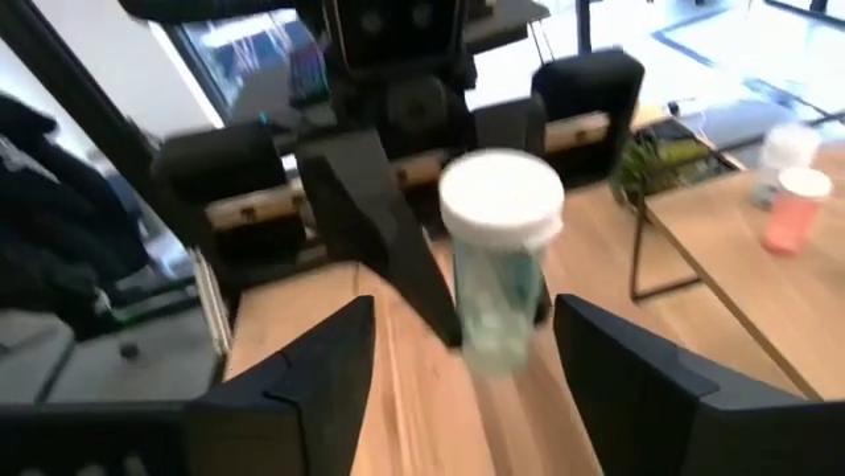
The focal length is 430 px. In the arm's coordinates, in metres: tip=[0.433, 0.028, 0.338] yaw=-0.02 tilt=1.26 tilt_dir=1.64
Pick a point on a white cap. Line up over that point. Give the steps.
White cap: pixel (499, 184)
Spot straight below the gripper: (473, 312)
Offset right in the image ≈ 0.013 m
Offset up in the image ≈ 0.003 m
Image right, in the arm's axes = (cos(yaw), sin(yaw)) = (cos(-0.02), sin(-0.02)) = (1.000, -0.020)
Image up, in the arm's axes = (-sin(yaw), cos(yaw)) = (0.020, 1.000)
Move = offset right × image right + offset up × image up = 0.013 × (1.000, -0.020) + 0.003 × (0.020, 1.000) = (0.013, 0.003) m
New position = tip + move = (0.433, 0.028) + (0.013, 0.003) = (0.446, 0.031) m
Length of the move = √(0.013² + 0.003²) = 0.013 m
Lined up to begin with (within 0.02 m)? 0.013 < 0.02, so yes
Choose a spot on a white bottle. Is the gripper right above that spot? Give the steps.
White bottle: pixel (794, 140)
Spot straight below the gripper: (473, 312)
Offset right in the image ≈ 0.236 m
Offset up in the image ≈ 0.224 m
Image right, in the arm's axes = (cos(yaw), sin(yaw)) = (cos(-0.02), sin(-0.02)) = (1.000, -0.020)
Image up, in the arm's axes = (-sin(yaw), cos(yaw)) = (0.020, 1.000)
Move = offset right × image right + offset up × image up = 0.236 × (1.000, -0.020) + 0.224 × (0.020, 1.000) = (0.240, 0.219) m
New position = tip + move = (0.433, 0.028) + (0.240, 0.219) = (0.673, 0.247) m
Length of the move = √(0.240² + 0.219²) = 0.325 m
Lined up (within 0.02 m)? 0.325 ≥ 0.02, so no
